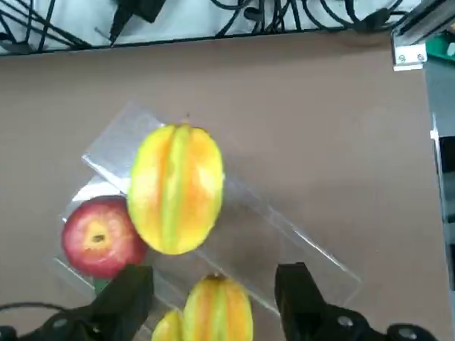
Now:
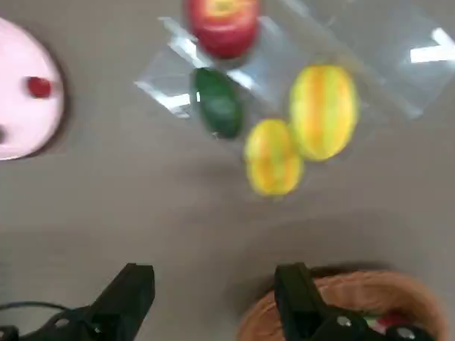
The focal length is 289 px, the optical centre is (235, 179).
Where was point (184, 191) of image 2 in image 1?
out of view
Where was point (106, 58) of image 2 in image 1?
[16, 228]
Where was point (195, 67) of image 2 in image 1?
hidden
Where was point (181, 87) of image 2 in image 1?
hidden
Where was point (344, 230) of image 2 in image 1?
out of view
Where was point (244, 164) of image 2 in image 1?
hidden
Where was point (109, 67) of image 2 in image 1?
[18, 237]
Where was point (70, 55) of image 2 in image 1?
out of view
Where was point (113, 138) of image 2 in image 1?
[13, 313]
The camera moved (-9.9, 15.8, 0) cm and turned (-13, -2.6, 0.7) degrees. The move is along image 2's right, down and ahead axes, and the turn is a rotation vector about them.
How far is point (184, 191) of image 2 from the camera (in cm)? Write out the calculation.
Same point in image 1: out of view, so can't triangulate
Depth by eye ≈ 46.5 cm
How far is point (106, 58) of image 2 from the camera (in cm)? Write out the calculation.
Same point in image 1: (16, 228)
Lens distortion: small
Corrected for the turn = (16, 228) rotated by (13, 2.6, -0.7) degrees = (39, 164)
Shift in y = 164 - 58 = 106 px
Pixels from centre = 164 - 179 = -15 px
Depth = (focal length × move down - pixels from centre × move ahead) / shift = (289 × 15.8 - (-15) × 0) / 106 = (4566.2 - 0) / 106 = 4566.2 / 106 = 43.1 cm
